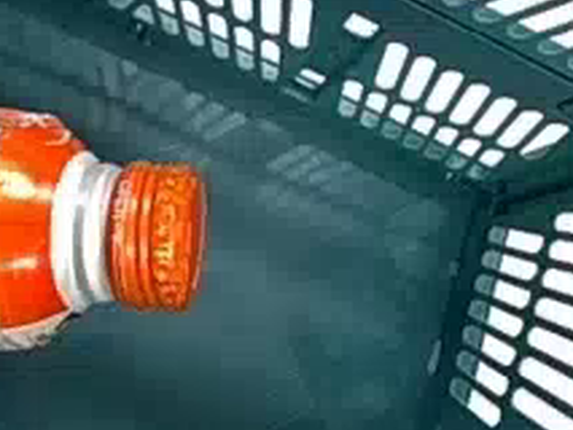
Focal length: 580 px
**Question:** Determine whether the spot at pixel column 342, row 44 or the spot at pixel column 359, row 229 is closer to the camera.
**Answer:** spot at pixel column 342, row 44

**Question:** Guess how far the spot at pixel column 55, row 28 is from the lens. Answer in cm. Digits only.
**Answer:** 28.1

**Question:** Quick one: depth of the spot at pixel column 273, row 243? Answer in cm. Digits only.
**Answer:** 29.9

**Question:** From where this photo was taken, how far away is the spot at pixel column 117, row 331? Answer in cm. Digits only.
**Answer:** 26.3

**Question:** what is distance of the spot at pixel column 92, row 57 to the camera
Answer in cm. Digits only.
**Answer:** 28.5

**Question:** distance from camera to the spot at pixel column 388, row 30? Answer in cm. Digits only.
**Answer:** 23.8

